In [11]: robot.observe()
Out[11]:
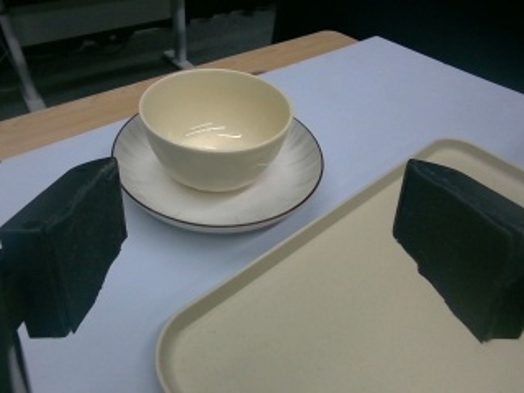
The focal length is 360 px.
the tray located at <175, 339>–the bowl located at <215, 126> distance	8 inches.
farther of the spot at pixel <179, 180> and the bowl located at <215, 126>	The bowl located at <215, 126>.
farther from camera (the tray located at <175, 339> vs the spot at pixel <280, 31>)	The spot at pixel <280, 31>.
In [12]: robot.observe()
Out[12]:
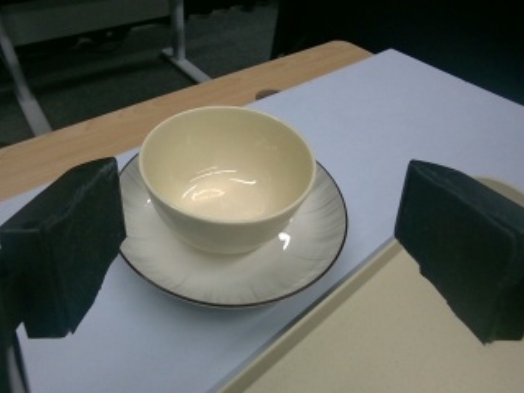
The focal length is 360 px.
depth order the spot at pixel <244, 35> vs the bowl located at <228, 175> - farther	The spot at pixel <244, 35>.
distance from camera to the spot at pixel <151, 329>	9 inches.
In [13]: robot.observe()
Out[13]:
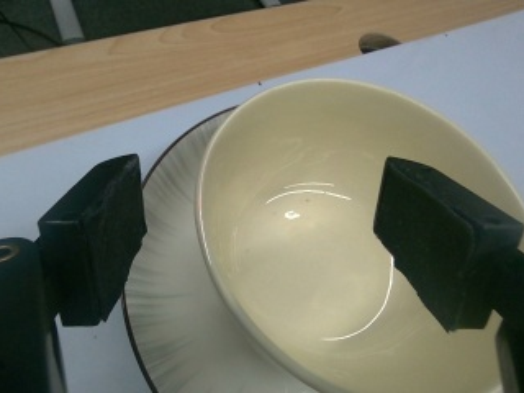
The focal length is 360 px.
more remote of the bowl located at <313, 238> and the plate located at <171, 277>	The bowl.
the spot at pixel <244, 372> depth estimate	6 inches.
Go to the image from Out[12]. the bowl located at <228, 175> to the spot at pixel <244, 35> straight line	79 inches.
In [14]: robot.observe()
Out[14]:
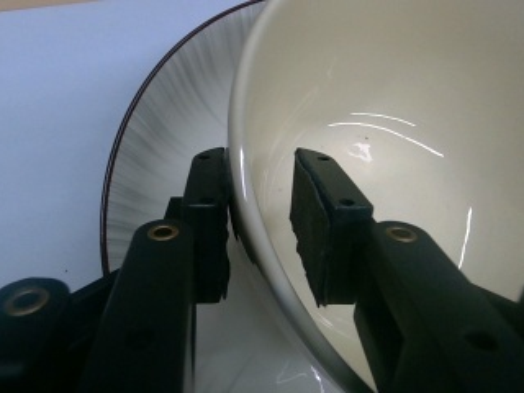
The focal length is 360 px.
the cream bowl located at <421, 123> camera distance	6 inches.
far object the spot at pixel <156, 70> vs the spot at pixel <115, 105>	The spot at pixel <115, 105>.
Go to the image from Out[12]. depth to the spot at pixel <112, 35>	73 inches.
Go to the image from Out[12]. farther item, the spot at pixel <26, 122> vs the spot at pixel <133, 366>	The spot at pixel <26, 122>.
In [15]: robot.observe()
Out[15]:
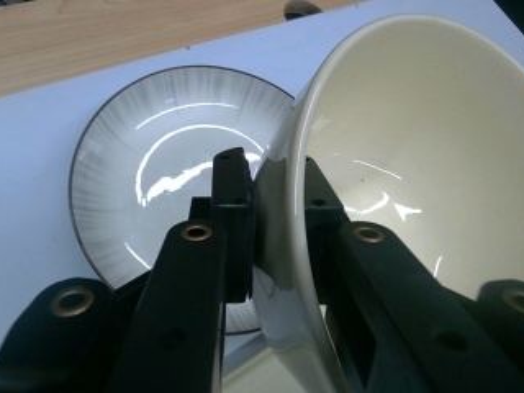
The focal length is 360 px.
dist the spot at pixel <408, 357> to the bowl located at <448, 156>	4 inches.
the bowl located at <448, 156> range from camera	5 inches.
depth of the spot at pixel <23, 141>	9 inches.
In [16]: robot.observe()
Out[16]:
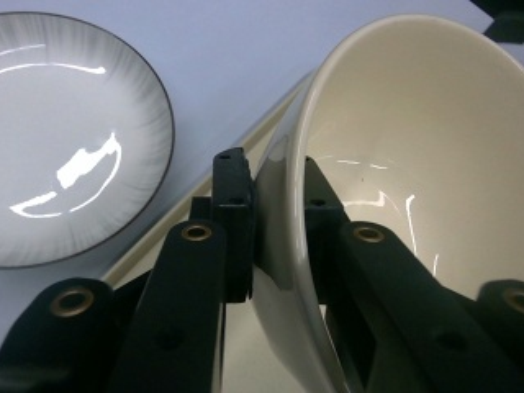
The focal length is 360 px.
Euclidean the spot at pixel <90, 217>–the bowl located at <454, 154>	8 inches.
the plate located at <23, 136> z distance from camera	9 inches.
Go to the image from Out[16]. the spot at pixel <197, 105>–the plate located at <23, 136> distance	5 inches.
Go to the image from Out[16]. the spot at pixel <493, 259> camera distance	5 inches.
